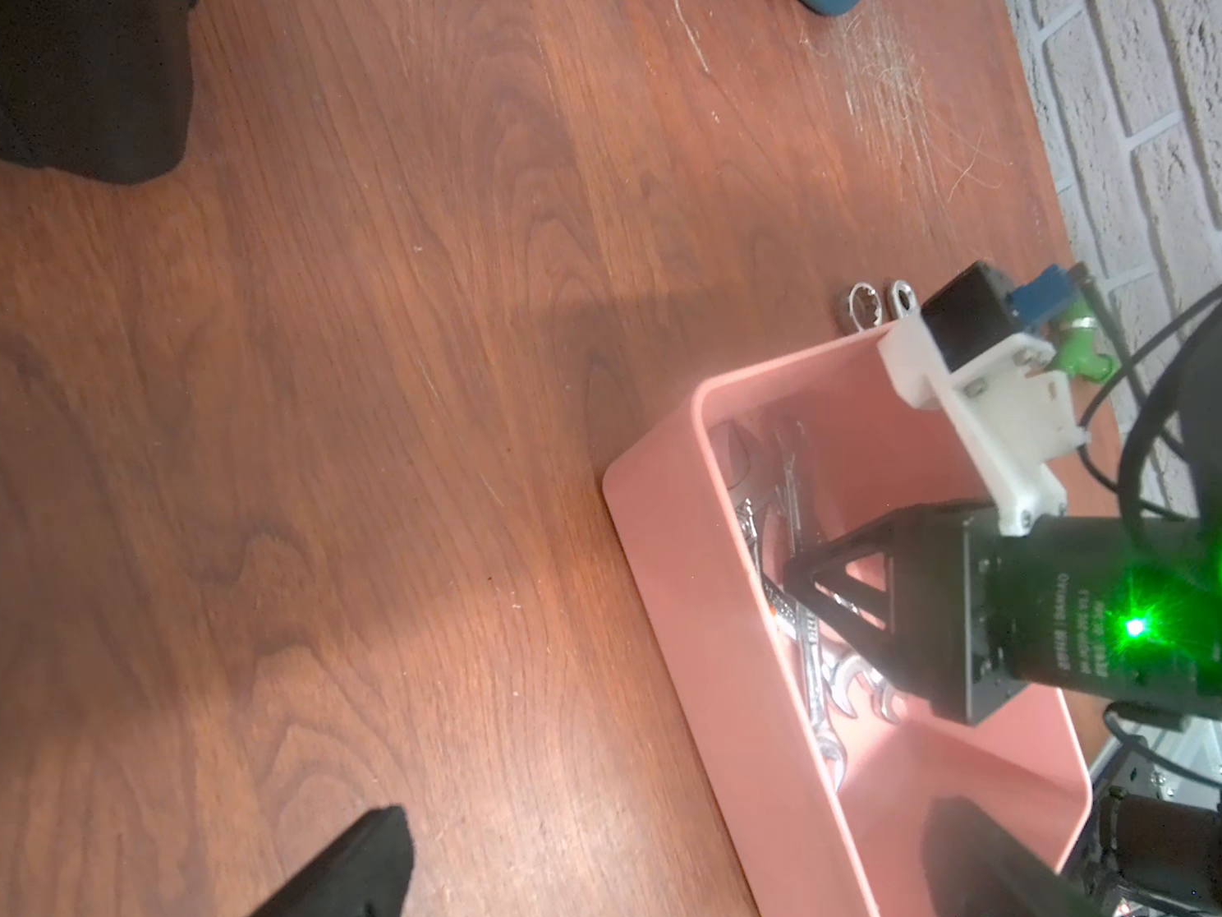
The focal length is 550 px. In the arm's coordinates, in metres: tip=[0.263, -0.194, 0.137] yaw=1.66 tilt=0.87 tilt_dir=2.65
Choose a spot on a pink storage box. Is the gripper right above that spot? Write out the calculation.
Pink storage box: pixel (829, 850)
Where the gripper would land: (487, 719)
Error right in the image ~ 0.097 m
Error up in the image ~ -0.039 m
Image right, in the arm's axes = (cos(yaw), sin(yaw)) = (cos(1.66), sin(1.66)) = (-0.089, 0.996)
Image up, in the arm's axes = (-sin(yaw), cos(yaw)) = (-0.996, -0.089)
Move = error right * image right + error up * image up = 0.097 * (-0.089, 0.996) + (-0.039) * (-0.996, -0.089) = (0.030, 0.100) m
Target = tip + move = (0.263, -0.194) + (0.030, 0.100) = (0.293, -0.094) m
Length of the move = sqrt(0.030**2 + 0.100**2) = 0.104 m
Lined up (within 0.02 m)? 0.104 >= 0.02, so no
